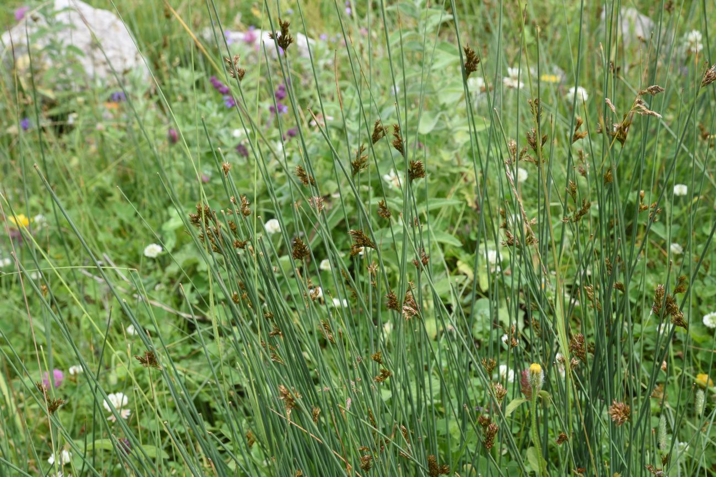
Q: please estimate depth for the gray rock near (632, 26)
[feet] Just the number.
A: 6.1
